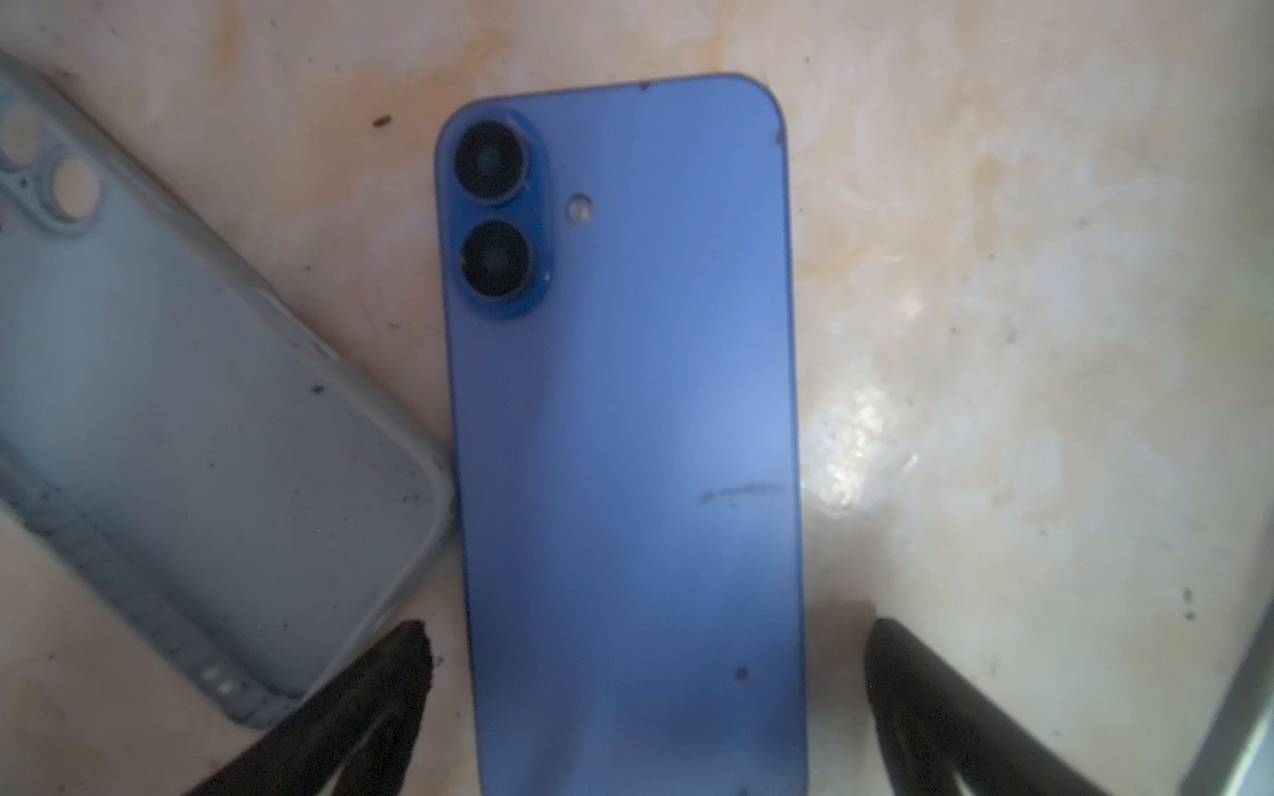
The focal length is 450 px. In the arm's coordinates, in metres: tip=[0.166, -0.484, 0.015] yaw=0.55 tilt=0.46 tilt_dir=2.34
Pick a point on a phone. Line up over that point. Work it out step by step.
Phone: pixel (622, 412)
Where the gripper would land: (643, 648)
Offset right in the picture ≈ -0.004 m
Offset up in the picture ≈ 0.047 m
Picture right, in the arm's axes = (cos(yaw), sin(yaw)) = (cos(0.55), sin(0.55)) = (0.853, 0.523)
Picture up, in the arm's axes = (-sin(yaw), cos(yaw)) = (-0.523, 0.853)
Move = offset right × picture right + offset up × picture up = -0.004 × (0.853, 0.523) + 0.047 × (-0.523, 0.853) = (-0.028, 0.038) m
New position = tip + move = (0.166, -0.484) + (-0.028, 0.038) = (0.138, -0.446) m
Length of the move = √((-0.028)² + 0.038²) = 0.047 m
Already lined up (within 0.02 m)? 0.047 ≥ 0.02, so no
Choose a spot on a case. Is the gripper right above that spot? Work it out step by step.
Case: pixel (174, 412)
Where the gripper would land: (643, 648)
Offset right in the picture ≈ -0.111 m
Offset up in the picture ≈ 0.047 m
Picture right, in the arm's axes = (cos(yaw), sin(yaw)) = (cos(0.55), sin(0.55)) = (0.853, 0.523)
Picture up, in the arm's axes = (-sin(yaw), cos(yaw)) = (-0.523, 0.853)
Move = offset right × picture right + offset up × picture up = -0.111 × (0.853, 0.523) + 0.047 × (-0.523, 0.853) = (-0.119, -0.018) m
New position = tip + move = (0.166, -0.484) + (-0.119, -0.018) = (0.047, -0.502) m
Length of the move = √((-0.119)² + (-0.018)²) = 0.120 m
Lined up (within 0.02 m)? 0.120 ≥ 0.02, so no
